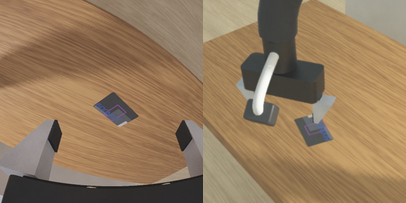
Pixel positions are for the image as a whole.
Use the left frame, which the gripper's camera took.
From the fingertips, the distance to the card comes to 18.0 centimeters.
